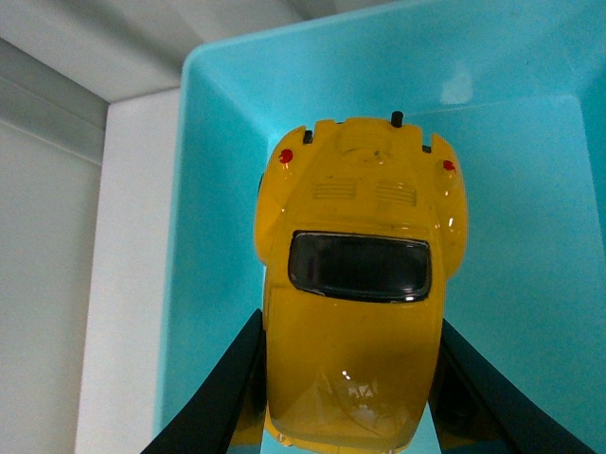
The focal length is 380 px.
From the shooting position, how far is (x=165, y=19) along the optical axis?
25.7 cm

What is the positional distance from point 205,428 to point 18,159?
1.091ft

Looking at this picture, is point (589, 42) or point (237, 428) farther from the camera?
point (589, 42)

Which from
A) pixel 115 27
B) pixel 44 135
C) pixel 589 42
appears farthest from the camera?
pixel 44 135

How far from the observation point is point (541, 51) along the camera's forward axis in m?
0.202

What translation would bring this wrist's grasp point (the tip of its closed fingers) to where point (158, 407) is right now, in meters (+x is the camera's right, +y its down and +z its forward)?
(-0.078, 0.063, 0.078)

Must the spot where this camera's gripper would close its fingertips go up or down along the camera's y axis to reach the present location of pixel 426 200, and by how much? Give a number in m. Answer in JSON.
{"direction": "up", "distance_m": 0.028}

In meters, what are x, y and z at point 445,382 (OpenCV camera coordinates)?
(0.029, 0.030, 0.076)

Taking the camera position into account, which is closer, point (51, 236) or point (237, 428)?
point (237, 428)

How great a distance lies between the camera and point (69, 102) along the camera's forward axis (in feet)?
1.117

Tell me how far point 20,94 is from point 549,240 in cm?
39.9

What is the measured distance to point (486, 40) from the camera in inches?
7.64

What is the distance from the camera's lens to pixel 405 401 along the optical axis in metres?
0.073

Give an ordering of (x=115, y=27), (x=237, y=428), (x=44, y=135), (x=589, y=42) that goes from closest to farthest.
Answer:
(x=237, y=428) → (x=589, y=42) → (x=115, y=27) → (x=44, y=135)

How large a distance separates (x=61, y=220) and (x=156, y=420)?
9.36 inches

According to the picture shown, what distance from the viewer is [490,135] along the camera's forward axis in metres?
0.250

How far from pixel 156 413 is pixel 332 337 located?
14.8cm

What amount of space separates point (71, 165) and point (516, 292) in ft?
1.237

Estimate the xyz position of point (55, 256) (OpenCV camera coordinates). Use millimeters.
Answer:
(-218, 21, 331)

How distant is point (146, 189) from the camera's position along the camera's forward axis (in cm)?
33.3

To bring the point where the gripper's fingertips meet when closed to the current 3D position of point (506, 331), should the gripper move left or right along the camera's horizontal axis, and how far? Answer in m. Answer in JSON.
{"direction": "right", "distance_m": 0.114}

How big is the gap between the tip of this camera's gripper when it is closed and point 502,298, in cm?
17.4

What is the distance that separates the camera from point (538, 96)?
0.797 feet

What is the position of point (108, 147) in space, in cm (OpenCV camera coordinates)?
(-18.2, -8.0, 35.2)

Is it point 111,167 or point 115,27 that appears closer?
point 115,27

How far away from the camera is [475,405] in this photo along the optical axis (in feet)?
0.220

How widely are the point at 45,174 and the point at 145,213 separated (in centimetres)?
9.0
